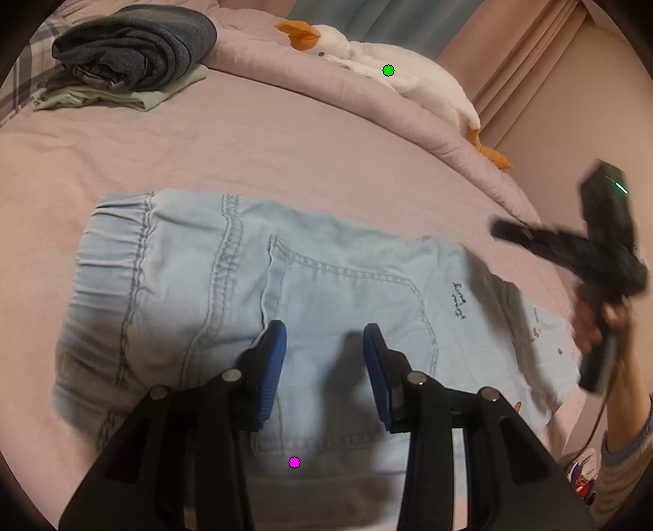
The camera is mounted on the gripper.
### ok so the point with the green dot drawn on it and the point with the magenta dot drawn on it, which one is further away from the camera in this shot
point with the green dot drawn on it

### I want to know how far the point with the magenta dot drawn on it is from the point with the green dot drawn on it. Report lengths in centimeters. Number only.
77.2

